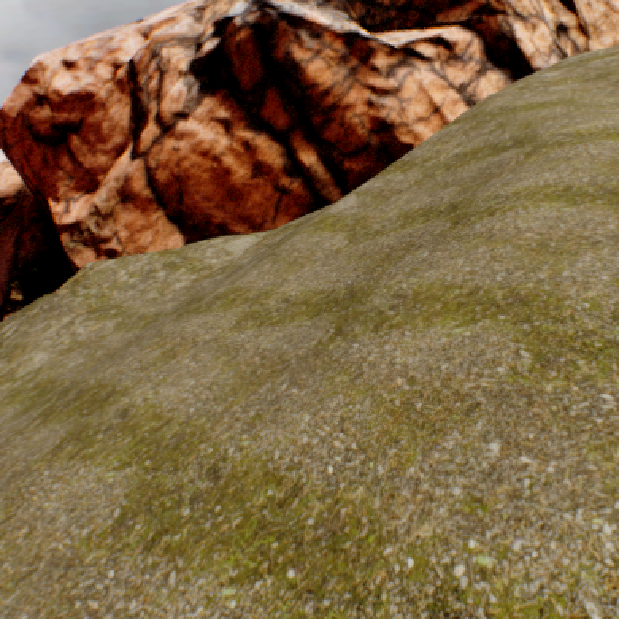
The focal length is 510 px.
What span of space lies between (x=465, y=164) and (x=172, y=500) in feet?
31.8

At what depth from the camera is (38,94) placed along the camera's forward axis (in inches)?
1004

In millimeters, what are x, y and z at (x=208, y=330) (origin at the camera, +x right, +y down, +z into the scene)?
(-1788, 322, 9863)

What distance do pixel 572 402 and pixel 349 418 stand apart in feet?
6.68

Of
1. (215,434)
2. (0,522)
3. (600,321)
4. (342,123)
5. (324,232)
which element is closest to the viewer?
(600,321)

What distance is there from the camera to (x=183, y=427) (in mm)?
6740

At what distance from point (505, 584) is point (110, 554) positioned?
3.53m

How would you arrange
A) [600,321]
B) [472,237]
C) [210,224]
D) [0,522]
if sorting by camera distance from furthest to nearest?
[210,224], [472,237], [0,522], [600,321]

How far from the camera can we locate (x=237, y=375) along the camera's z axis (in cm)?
750

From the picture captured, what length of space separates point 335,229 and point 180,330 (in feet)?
13.7

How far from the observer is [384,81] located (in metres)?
18.4

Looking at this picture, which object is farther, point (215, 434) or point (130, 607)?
point (215, 434)

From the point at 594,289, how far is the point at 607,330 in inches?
32.4

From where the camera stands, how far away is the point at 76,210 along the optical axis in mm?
25127

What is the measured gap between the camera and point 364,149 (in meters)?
19.2

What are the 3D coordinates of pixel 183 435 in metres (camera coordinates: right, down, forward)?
(-1.43, 1.43, 6.55)

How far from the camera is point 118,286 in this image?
2086 centimetres

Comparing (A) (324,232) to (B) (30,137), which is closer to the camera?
(A) (324,232)

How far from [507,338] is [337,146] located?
16.1 meters

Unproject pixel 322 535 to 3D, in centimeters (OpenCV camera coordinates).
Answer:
(13, 160, 397)

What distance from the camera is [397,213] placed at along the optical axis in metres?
11.1

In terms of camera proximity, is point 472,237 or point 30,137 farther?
point 30,137

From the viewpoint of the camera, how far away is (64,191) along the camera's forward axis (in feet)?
85.9
